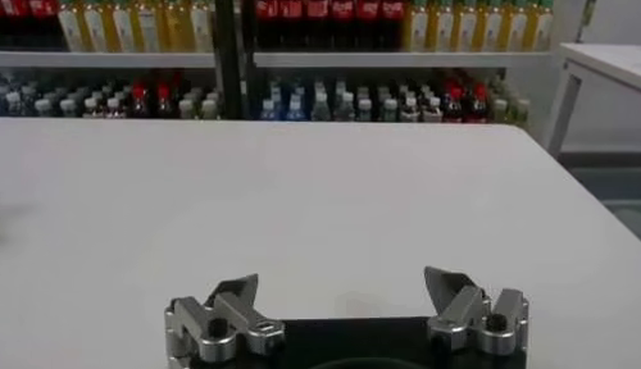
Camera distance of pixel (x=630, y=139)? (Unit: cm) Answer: roughly 211.9 centimetres
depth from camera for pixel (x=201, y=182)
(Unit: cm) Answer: roughly 44.6 centimetres
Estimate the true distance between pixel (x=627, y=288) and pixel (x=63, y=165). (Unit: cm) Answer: roughly 55.2 centimetres
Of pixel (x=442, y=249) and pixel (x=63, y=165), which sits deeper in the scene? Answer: pixel (x=63, y=165)
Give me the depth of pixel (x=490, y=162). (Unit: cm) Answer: roughly 49.1 centimetres
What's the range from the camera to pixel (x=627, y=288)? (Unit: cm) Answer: roughly 31.1 centimetres
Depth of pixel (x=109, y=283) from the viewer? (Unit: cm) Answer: roughly 31.6 centimetres
